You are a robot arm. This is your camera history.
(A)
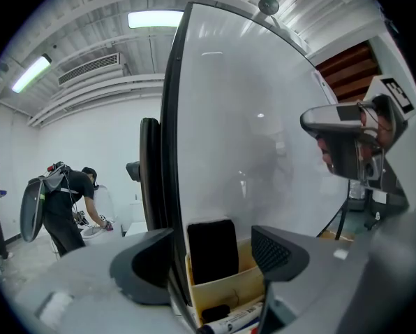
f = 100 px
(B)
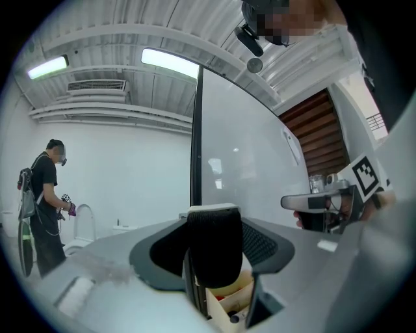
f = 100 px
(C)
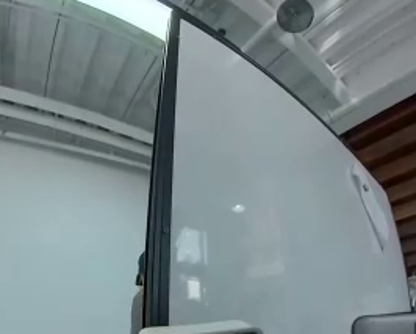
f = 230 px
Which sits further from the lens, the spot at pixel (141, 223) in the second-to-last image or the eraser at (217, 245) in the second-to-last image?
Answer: In terms of distance to the camera, between the eraser at (217, 245) in the second-to-last image and the spot at pixel (141, 223) in the second-to-last image the larger belongs to the spot at pixel (141, 223) in the second-to-last image.
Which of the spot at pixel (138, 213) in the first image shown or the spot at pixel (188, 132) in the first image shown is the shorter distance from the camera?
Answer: Of the spot at pixel (138, 213) in the first image shown and the spot at pixel (188, 132) in the first image shown, the lower depth value goes to the spot at pixel (188, 132) in the first image shown.
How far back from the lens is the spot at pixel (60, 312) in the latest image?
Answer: The estimated depth of the spot at pixel (60, 312) in the latest image from the camera is 1.269 m.
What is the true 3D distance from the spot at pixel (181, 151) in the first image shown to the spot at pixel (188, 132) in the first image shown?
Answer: The distance from the spot at pixel (181, 151) in the first image shown to the spot at pixel (188, 132) in the first image shown is 0.025 m.
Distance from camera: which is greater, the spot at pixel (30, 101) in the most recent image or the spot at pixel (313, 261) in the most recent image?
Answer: Looking at the spot at pixel (30, 101) in the most recent image and the spot at pixel (313, 261) in the most recent image, the one further back is the spot at pixel (30, 101) in the most recent image.
